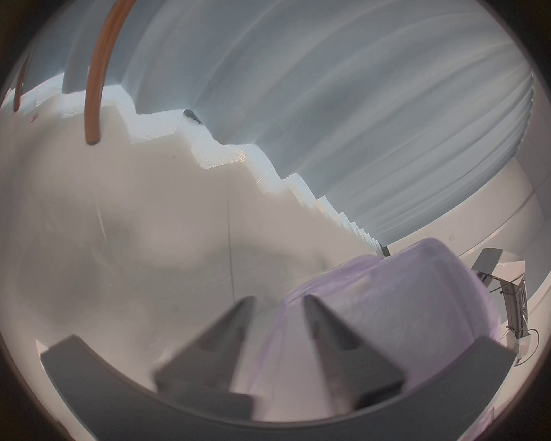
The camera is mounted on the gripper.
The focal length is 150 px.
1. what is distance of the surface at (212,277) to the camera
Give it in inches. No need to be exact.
I'd estimate 8 in.
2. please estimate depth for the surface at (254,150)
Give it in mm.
I'd say 440 mm.
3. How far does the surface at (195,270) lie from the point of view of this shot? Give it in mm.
I'd say 182 mm.
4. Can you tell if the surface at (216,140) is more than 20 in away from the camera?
No.
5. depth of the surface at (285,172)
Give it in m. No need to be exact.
Roughly 0.42 m from the viewpoint.
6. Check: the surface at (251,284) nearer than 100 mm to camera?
No.
